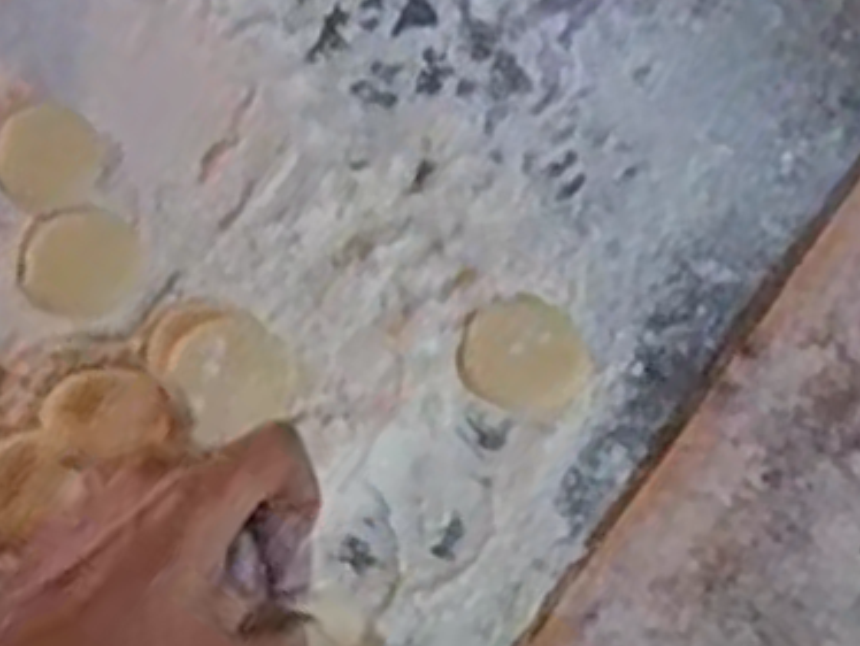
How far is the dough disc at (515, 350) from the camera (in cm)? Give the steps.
Edges: (455, 358), (591, 358)
True span ≈ 5.2 cm
Span in pixels = 591 - 455 = 136 px
Focal length ≈ 1430 px
Depth = focal length × true span / span in pixels = 1430 × 5.2 / 136 = 54.7 cm
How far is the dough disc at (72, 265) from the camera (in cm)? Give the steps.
Edges: (16, 264), (144, 264)
True span ≈ 4.9 cm
Span in pixels = 144 - 16 = 128 px
Depth = focal length × true span / span in pixels = 1430 × 4.9 / 128 = 54.7 cm
